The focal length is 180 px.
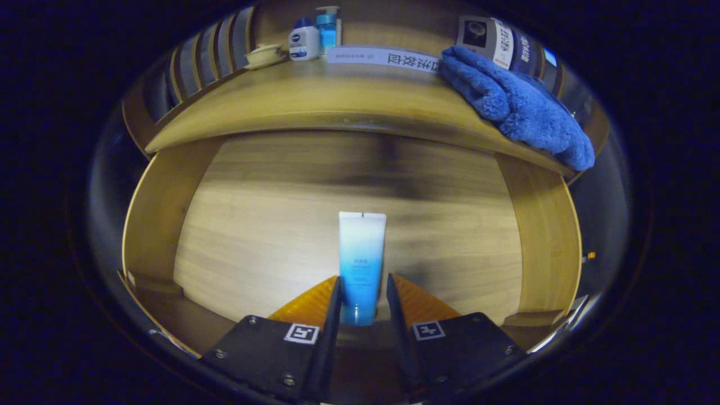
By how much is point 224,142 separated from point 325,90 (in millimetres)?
252

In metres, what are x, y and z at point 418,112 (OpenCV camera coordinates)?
(0.035, -0.072, 0.099)

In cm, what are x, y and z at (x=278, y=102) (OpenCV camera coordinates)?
(-6.5, -9.4, 10.4)

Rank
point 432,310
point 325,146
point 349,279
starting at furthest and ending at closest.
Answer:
point 325,146 → point 349,279 → point 432,310

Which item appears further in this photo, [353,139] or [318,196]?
[353,139]

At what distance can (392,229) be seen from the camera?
0.189 meters

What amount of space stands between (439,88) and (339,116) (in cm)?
12.0

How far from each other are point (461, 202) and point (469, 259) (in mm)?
80

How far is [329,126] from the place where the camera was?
0.333 feet

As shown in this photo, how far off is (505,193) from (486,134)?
0.178 m

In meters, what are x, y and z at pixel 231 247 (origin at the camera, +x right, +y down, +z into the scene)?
(-0.155, 0.050, 0.170)

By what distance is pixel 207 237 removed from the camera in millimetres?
172

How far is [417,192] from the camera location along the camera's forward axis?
0.208m

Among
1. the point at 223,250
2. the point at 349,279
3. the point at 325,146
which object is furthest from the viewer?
the point at 325,146

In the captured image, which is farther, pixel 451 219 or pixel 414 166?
pixel 414 166

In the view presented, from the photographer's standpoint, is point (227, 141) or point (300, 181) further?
point (227, 141)

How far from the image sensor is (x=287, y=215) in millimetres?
191

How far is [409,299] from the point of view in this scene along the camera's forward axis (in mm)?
103

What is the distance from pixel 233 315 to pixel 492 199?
1.223 ft

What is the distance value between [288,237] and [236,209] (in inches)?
3.40

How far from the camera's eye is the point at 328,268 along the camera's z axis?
0.556 feet

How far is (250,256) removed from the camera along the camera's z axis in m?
0.169

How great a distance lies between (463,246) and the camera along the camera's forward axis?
183mm
